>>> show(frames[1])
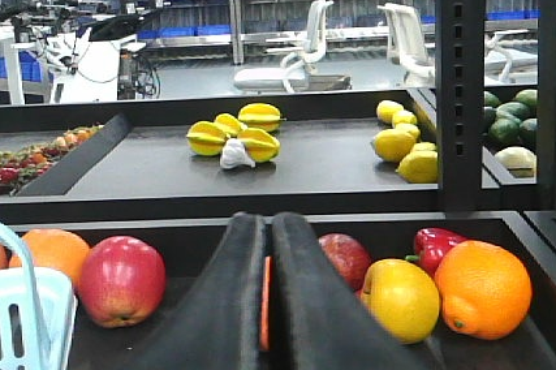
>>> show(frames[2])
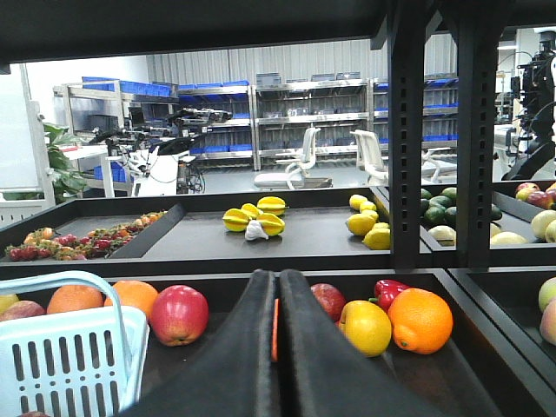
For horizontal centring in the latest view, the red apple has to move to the right.
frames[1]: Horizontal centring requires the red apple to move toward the right.
